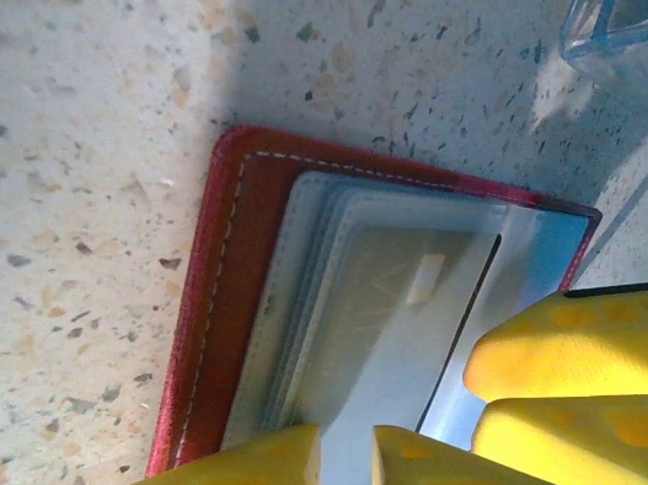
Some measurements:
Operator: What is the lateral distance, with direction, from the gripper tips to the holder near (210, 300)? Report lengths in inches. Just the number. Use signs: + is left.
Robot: 0.8
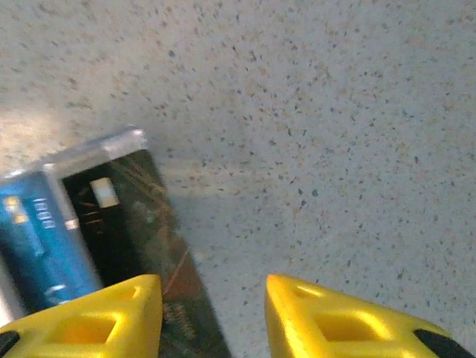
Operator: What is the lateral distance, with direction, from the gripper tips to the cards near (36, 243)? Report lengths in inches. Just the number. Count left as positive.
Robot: 2.6
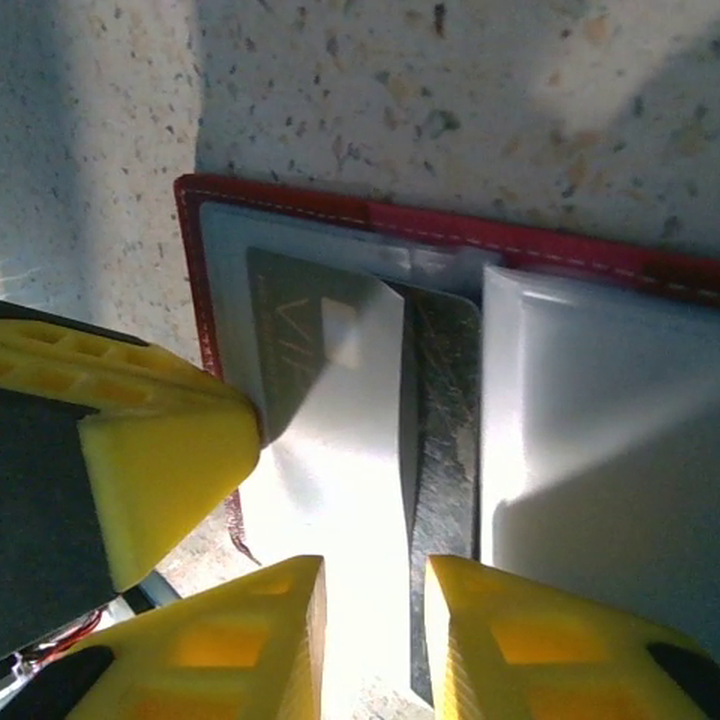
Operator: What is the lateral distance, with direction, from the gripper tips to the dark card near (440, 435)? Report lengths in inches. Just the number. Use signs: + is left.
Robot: -0.4
